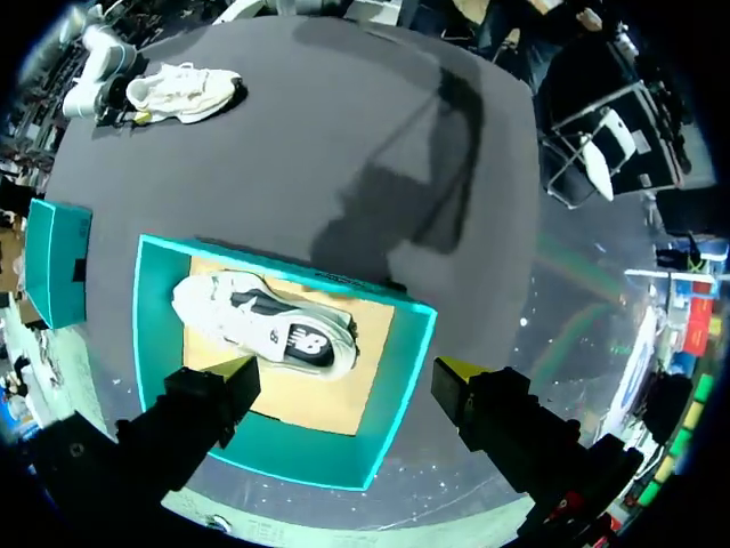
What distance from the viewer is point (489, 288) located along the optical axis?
40.2 cm

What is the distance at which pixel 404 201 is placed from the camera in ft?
1.246

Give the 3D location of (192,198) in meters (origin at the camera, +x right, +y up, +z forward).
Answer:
(-0.296, 0.135, 0.347)

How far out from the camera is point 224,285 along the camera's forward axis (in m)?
0.298

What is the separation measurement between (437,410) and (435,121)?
1.841ft

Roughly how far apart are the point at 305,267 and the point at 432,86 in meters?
0.445

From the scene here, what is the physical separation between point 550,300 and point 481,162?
56.52 inches

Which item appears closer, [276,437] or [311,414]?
[276,437]

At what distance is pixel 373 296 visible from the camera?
0.239 m

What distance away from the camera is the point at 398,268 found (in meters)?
0.384

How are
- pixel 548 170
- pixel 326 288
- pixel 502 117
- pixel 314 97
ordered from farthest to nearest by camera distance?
1. pixel 548 170
2. pixel 502 117
3. pixel 314 97
4. pixel 326 288

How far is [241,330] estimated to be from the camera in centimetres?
27.6

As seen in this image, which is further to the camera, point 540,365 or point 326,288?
point 540,365

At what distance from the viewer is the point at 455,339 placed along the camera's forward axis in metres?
0.401

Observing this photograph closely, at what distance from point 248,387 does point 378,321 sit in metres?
0.300

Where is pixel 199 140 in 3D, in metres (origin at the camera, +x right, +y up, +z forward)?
(-0.303, 0.254, 0.340)

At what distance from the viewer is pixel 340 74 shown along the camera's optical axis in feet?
1.162

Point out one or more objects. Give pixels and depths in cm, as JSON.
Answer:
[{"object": "brown cardboard floor", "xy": [343, 393], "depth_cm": 38.3}]
